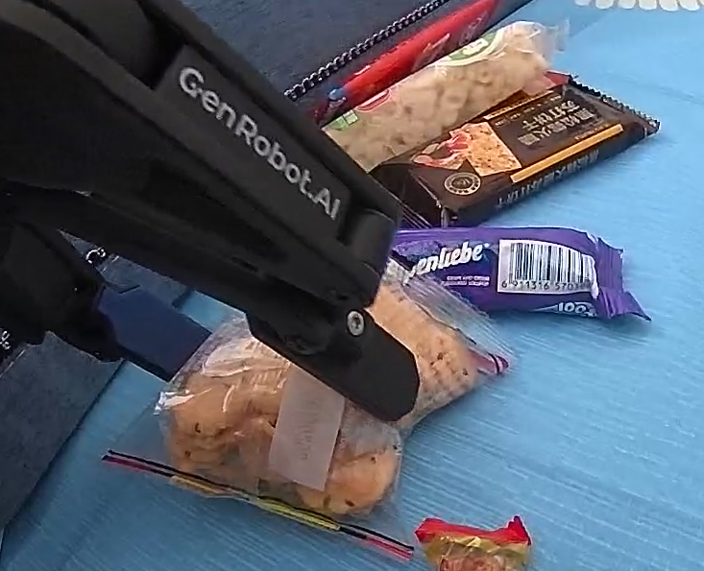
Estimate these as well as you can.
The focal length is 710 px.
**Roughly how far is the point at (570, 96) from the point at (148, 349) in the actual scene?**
around 8.4 in

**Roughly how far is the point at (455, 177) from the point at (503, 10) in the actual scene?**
around 9.4 in

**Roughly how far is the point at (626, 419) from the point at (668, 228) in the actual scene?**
around 3.7 in

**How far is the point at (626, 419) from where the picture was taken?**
around 7.6 in

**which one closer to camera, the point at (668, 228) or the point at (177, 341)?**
the point at (177, 341)

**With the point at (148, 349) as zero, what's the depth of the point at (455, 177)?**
around 3.3 in

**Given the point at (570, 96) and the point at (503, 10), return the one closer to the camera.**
the point at (570, 96)

